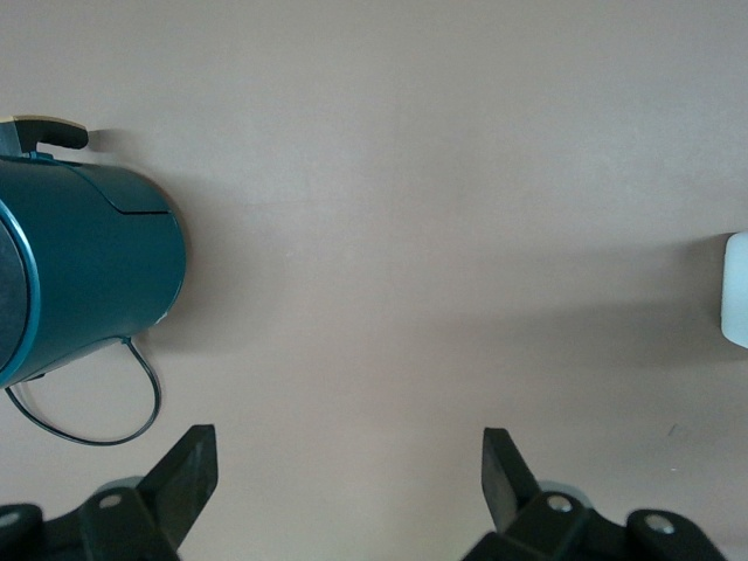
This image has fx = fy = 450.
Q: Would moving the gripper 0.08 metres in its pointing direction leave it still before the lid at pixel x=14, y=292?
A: yes
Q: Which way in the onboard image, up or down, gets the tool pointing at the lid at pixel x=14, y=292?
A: up
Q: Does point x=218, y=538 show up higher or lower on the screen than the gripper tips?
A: lower
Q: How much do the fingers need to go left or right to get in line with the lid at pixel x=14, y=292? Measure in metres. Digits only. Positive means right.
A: -0.282
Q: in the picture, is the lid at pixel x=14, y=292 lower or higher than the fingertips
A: higher
